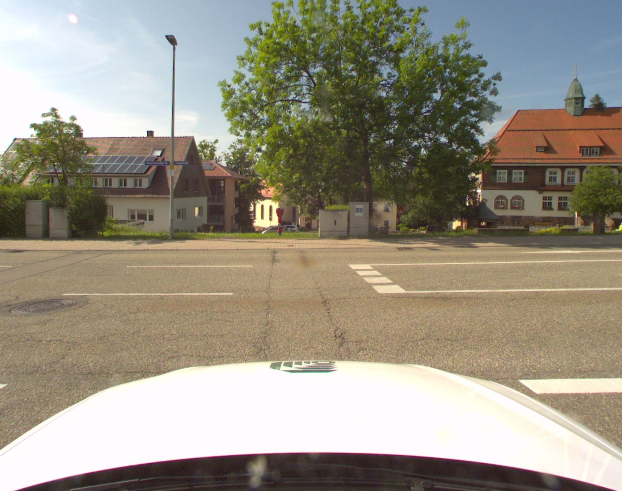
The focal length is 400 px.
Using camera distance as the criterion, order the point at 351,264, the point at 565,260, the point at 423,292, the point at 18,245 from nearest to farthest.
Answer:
the point at 423,292 < the point at 351,264 < the point at 565,260 < the point at 18,245

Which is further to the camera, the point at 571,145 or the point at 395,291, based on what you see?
the point at 571,145

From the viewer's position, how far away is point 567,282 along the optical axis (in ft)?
26.4

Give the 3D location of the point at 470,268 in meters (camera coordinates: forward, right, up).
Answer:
(9.65, 3.71, -0.50)

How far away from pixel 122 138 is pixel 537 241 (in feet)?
137

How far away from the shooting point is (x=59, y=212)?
1552 cm

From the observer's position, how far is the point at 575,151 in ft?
182

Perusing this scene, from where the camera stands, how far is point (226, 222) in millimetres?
62934

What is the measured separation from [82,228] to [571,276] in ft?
53.6

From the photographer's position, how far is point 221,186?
65363 millimetres

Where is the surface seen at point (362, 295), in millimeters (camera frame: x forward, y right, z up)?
(6825, 840, -811)

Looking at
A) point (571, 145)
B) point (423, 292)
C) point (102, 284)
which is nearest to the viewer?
point (423, 292)

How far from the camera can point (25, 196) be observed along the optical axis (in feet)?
51.5

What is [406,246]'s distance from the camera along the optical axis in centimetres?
1392

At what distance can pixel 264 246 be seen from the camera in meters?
13.9

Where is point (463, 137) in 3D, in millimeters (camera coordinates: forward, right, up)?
(15908, 6022, 4252)

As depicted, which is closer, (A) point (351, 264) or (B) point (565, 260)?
(A) point (351, 264)

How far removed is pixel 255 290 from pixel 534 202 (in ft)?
194

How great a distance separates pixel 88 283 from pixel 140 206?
3334 centimetres

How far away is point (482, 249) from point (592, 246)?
420cm

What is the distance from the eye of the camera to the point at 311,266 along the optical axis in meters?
9.87

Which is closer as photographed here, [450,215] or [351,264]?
[351,264]

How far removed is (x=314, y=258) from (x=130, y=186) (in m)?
33.3
